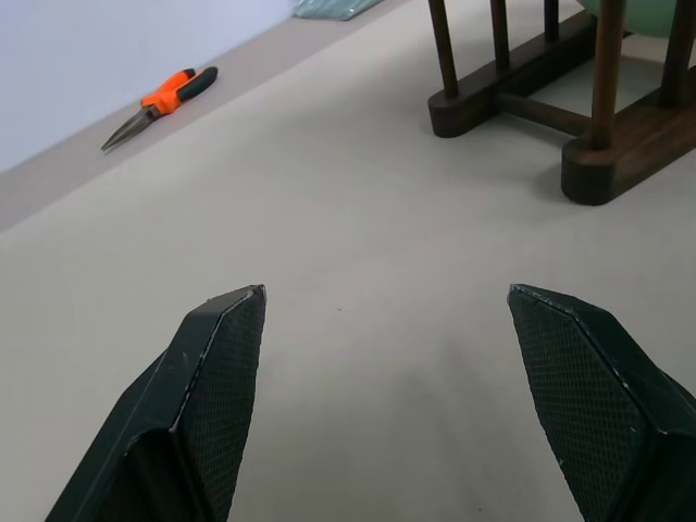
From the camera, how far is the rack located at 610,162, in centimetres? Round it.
roughly 16cm
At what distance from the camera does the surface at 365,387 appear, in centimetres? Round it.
roughly 13cm
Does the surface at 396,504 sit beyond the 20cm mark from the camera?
no
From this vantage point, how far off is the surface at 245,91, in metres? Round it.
roughly 0.42m
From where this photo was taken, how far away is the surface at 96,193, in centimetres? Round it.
roughly 35cm
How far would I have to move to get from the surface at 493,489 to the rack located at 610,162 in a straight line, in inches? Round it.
roughly 5in
